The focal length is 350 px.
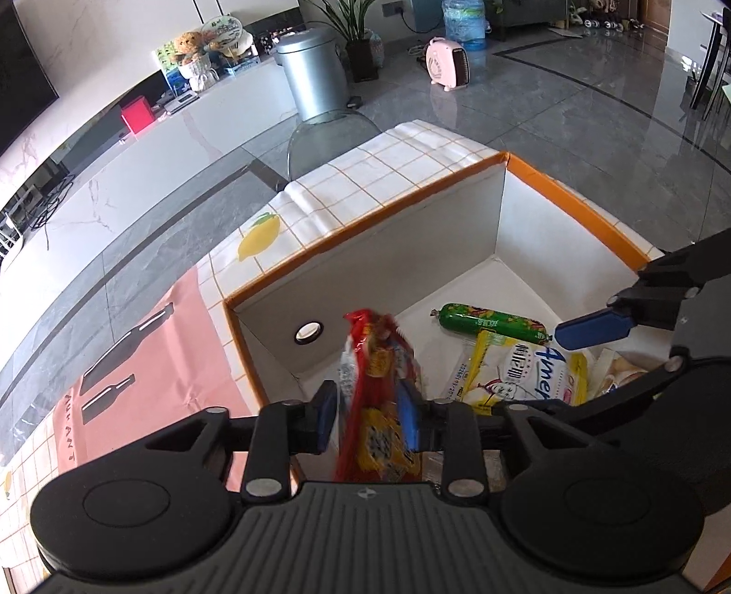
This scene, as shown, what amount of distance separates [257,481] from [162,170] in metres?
1.512

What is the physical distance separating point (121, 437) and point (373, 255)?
299 millimetres

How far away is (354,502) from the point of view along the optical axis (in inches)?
2.21

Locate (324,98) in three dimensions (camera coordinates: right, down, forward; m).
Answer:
(-0.172, -0.833, 1.269)

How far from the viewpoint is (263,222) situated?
375mm

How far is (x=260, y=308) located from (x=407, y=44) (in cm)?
226.0

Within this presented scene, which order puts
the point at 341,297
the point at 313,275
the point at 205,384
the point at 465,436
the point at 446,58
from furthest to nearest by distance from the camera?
the point at 446,58 > the point at 205,384 > the point at 341,297 > the point at 313,275 > the point at 465,436

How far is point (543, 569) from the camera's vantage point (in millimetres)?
36

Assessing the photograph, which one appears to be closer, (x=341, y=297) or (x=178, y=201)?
(x=341, y=297)

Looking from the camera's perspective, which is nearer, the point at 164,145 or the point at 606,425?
the point at 606,425

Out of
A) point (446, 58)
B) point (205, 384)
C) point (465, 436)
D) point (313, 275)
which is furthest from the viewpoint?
point (446, 58)

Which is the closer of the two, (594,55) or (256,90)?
(256,90)

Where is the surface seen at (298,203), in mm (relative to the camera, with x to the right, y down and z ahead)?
(-77, -108, 384)

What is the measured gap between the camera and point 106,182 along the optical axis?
1044 millimetres

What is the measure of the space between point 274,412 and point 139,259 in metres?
1.291

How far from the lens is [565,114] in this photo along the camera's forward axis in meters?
1.134

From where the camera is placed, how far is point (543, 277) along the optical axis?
0.252 meters

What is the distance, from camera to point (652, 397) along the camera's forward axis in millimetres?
75

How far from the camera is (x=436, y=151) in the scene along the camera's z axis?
0.405m

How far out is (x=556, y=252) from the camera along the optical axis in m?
0.222

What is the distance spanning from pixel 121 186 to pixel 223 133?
49.8 cm

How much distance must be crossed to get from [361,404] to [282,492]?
7.3 cm

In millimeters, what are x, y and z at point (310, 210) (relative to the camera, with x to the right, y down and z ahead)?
(-62, -97, 372)
